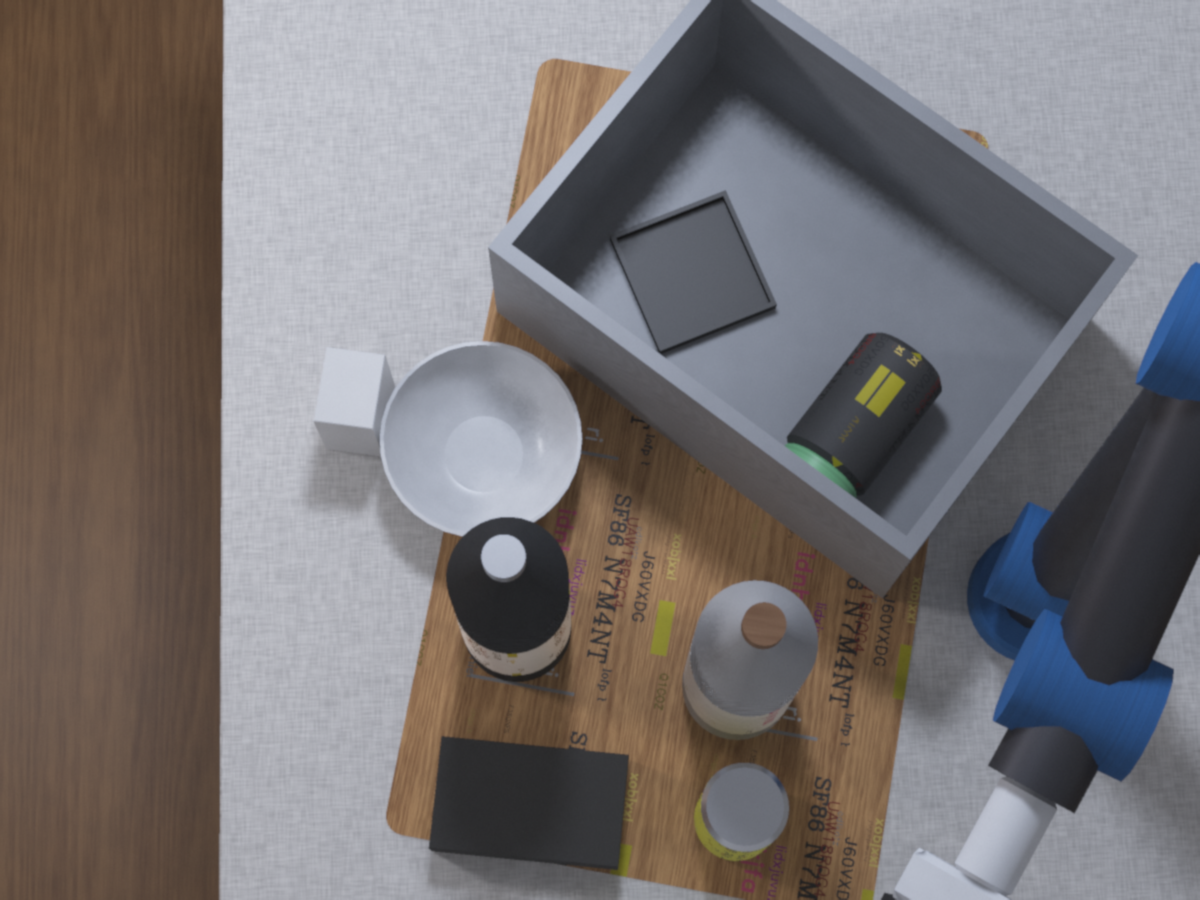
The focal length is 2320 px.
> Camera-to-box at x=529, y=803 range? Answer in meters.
1.81 m
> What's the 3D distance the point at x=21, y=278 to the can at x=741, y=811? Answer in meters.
1.26 m
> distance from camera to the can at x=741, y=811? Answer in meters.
1.73 m
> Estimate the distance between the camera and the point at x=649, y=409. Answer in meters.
1.88 m
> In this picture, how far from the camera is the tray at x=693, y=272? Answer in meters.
1.95 m
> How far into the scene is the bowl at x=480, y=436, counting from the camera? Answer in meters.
1.92 m
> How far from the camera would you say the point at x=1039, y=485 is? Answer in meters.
1.91 m
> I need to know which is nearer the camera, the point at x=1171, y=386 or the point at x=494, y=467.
the point at x=1171, y=386
